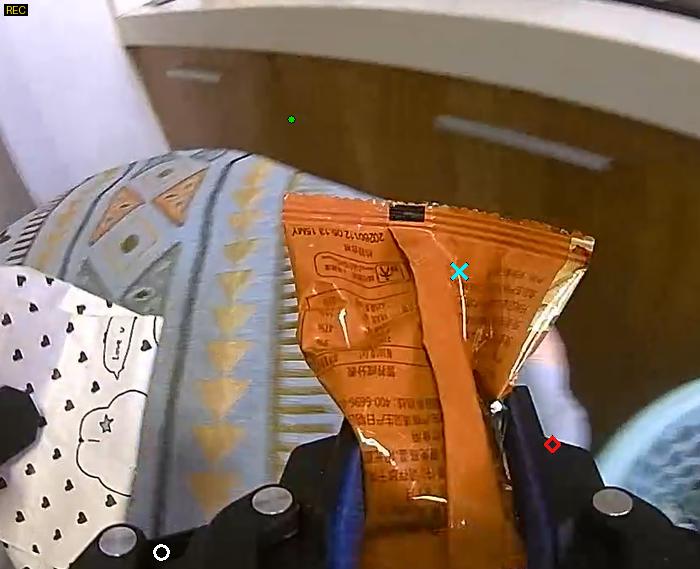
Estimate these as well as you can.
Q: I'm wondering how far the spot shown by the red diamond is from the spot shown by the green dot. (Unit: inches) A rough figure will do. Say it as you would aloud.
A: Twenty-one inches.
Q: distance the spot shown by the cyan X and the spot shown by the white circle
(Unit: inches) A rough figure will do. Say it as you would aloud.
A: Three inches.
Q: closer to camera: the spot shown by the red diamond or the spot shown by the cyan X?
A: The spot shown by the red diamond.
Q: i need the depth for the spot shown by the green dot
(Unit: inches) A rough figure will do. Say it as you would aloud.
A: Twenty-three inches.
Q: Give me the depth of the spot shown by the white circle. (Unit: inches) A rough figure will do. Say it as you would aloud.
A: Three inches.
